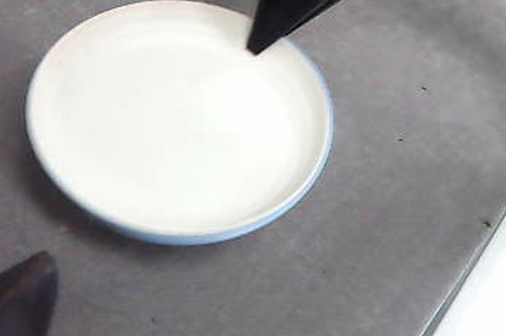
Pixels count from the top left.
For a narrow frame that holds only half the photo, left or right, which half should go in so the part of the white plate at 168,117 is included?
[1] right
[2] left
[2] left
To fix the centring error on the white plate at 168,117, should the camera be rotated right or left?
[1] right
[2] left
[2] left
